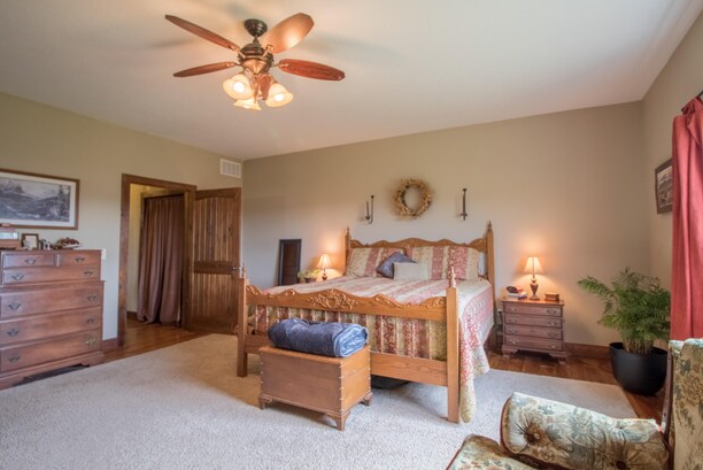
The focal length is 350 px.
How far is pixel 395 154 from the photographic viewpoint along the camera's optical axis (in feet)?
16.0

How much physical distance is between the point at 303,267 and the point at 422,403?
313 cm

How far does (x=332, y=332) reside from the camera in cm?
232

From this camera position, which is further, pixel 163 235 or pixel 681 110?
pixel 163 235

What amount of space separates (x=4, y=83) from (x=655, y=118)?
5.99m

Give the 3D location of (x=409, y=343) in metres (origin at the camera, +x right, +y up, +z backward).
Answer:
(0.42, -0.78, -2.53)

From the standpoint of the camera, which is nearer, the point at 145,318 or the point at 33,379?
the point at 33,379

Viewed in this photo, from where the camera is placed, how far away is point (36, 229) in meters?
3.50

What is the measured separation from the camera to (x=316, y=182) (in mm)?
5408

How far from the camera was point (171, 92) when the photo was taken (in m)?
3.35

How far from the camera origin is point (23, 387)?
2.89 metres

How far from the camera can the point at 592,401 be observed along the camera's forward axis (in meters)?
2.69

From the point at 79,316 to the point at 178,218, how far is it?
2469 mm

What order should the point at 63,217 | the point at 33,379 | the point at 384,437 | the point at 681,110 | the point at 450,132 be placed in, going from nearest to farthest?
the point at 384,437, the point at 681,110, the point at 33,379, the point at 63,217, the point at 450,132

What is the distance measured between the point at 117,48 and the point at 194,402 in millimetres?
2731

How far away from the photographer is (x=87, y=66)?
112 inches

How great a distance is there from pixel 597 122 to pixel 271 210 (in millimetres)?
4499

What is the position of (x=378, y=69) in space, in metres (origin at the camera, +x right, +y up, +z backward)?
(0.22, 1.39, -2.95)

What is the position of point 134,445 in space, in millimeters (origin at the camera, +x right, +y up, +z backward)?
(-1300, -1261, -2069)

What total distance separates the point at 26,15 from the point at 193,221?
316 cm

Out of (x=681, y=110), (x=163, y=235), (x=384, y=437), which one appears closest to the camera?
(x=384, y=437)

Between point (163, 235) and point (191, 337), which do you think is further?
point (163, 235)

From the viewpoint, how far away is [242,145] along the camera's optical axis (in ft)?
17.1
